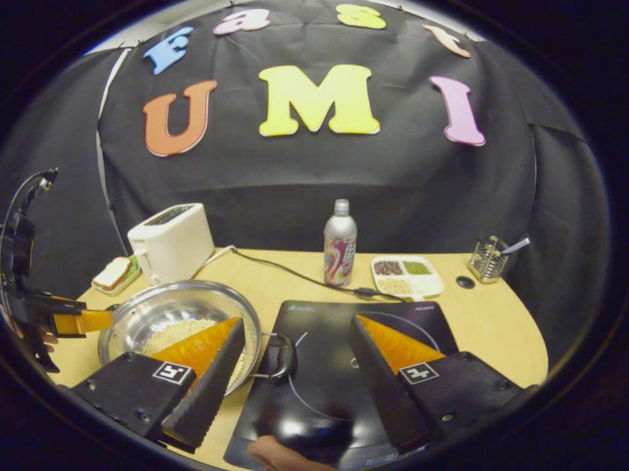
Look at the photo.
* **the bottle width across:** 6.4 centimetres.
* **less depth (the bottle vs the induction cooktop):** The induction cooktop.
